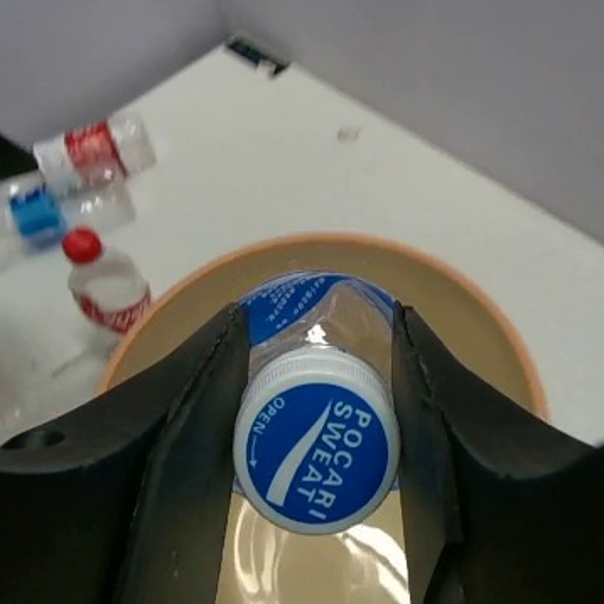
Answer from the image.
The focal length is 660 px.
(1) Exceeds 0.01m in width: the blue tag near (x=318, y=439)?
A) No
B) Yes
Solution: B)
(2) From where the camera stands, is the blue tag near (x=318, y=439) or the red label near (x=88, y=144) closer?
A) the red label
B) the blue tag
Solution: B)
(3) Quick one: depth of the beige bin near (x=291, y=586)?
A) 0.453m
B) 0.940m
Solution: A)
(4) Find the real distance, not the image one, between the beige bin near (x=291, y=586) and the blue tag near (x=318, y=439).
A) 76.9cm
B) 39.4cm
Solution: B)
